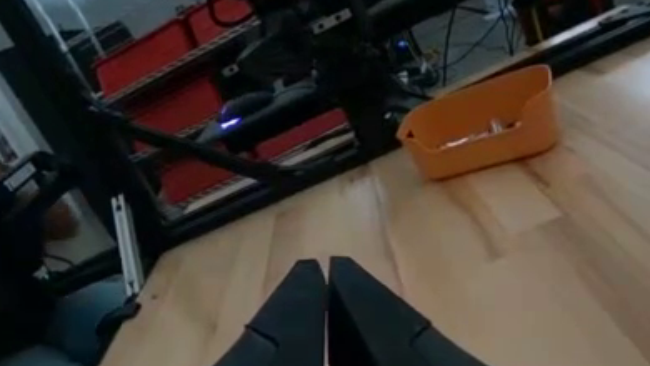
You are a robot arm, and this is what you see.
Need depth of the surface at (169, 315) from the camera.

58.9 cm

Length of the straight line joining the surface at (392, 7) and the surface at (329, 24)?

50.6 cm

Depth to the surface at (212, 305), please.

56.3 cm

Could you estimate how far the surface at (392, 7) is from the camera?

102.8 cm

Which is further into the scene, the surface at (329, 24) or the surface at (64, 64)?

The surface at (64, 64)

